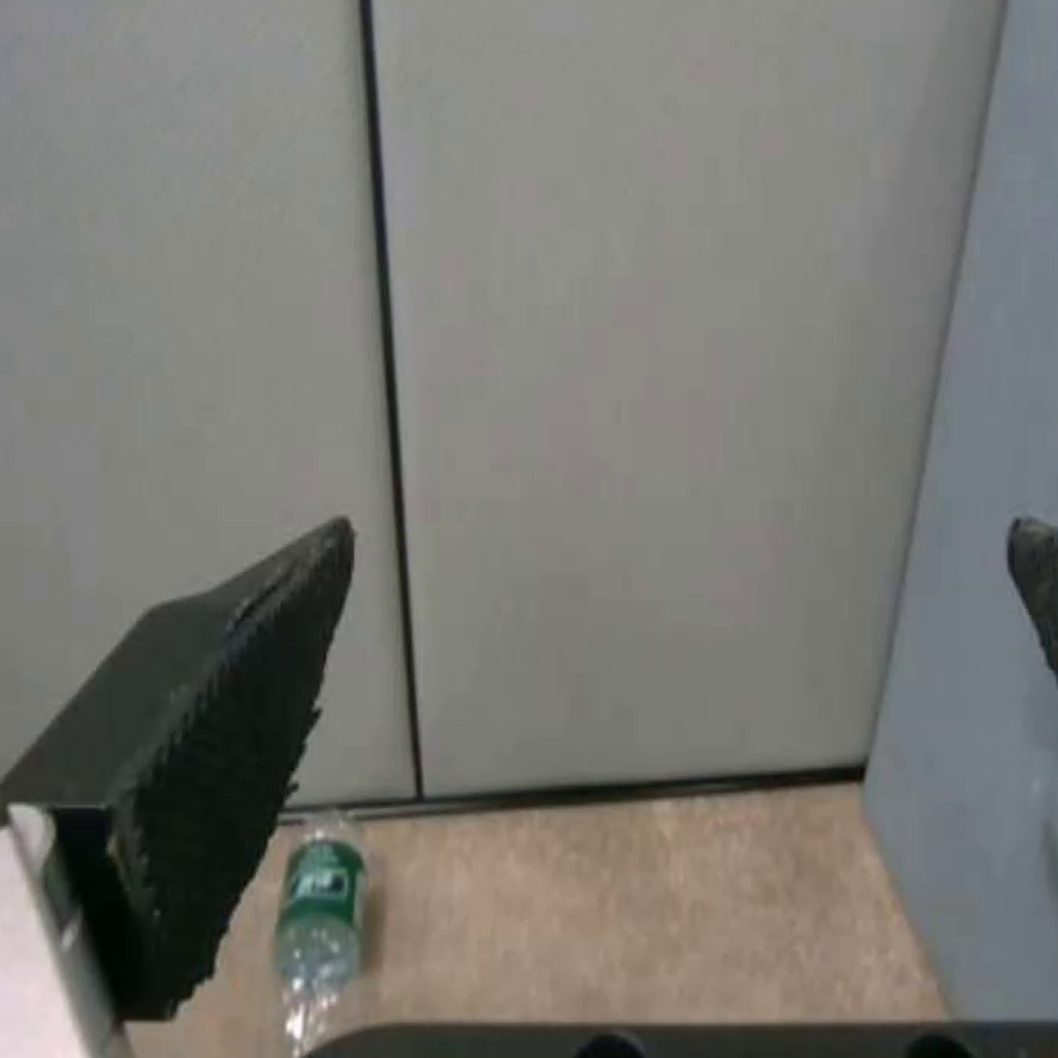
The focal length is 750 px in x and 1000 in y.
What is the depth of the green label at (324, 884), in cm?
54.1
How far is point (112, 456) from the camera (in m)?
0.498
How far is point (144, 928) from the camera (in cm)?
7.2
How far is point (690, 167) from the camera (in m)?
0.467
